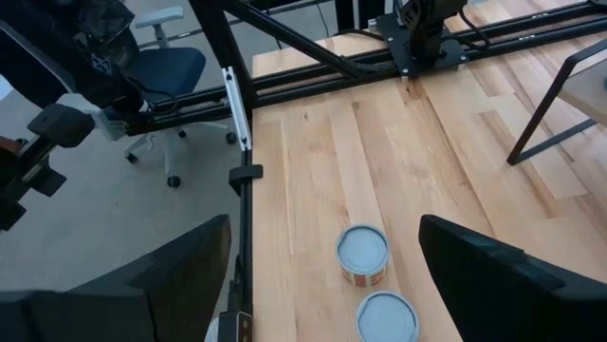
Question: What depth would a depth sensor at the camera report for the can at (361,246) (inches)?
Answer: 14.9in

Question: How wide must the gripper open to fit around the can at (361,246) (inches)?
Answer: 2.4in

